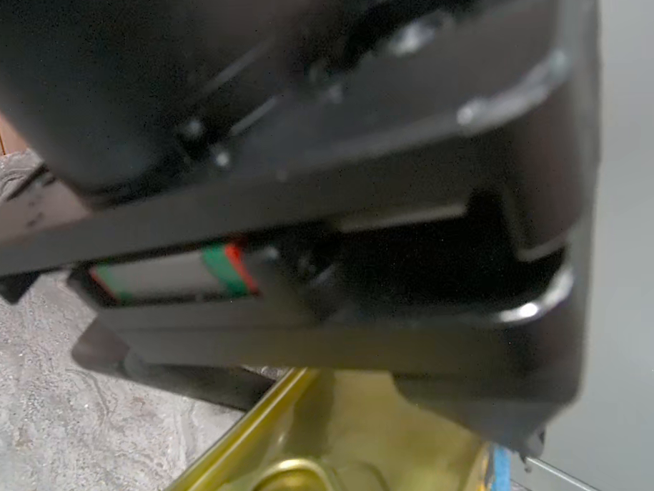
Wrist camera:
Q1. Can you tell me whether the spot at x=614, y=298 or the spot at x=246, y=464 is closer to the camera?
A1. Should be the spot at x=246, y=464.

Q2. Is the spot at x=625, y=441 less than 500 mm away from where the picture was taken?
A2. yes

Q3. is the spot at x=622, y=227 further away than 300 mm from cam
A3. no

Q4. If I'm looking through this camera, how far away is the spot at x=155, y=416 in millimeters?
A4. Around 269 mm.

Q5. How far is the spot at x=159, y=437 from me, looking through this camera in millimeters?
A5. Roughly 257 mm.

